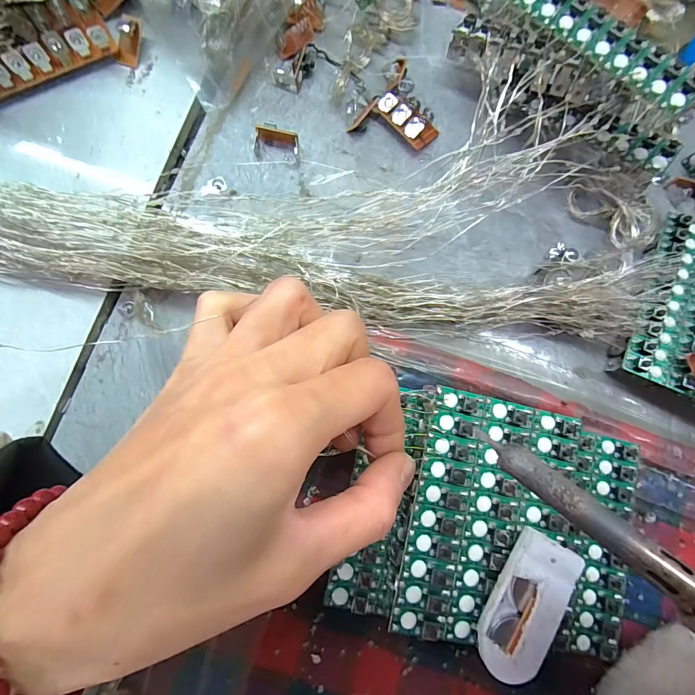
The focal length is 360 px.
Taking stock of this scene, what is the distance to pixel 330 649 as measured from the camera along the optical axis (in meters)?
0.159

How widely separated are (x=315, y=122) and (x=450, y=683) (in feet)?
0.935

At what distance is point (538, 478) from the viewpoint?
8.9 cm

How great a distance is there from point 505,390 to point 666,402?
0.097m

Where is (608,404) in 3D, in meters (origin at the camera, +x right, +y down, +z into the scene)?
(0.140, 0.030, 0.190)

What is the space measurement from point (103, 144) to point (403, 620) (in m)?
0.252

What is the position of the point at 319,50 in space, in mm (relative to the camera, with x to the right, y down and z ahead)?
(-16, -165, 197)

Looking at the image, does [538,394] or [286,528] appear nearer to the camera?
[286,528]

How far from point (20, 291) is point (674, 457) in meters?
0.331

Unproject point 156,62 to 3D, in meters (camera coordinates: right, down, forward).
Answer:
(-0.098, -0.146, 0.182)

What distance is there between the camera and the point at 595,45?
15.0 centimetres

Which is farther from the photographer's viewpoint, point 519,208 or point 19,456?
point 519,208

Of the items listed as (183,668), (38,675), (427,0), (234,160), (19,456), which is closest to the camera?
(38,675)

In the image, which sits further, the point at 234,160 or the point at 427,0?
the point at 427,0

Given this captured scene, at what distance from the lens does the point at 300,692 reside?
0.155m

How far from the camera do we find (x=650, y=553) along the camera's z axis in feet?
0.250

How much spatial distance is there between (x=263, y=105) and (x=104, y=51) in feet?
0.253

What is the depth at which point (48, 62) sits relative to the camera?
0.167 m

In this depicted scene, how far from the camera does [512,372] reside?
18.7 centimetres

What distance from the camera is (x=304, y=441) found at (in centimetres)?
8.6

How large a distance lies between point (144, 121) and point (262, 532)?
0.657ft

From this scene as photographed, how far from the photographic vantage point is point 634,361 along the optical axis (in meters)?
0.177

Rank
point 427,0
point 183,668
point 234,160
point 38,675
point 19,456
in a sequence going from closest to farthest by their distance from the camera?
point 38,675, point 19,456, point 183,668, point 234,160, point 427,0
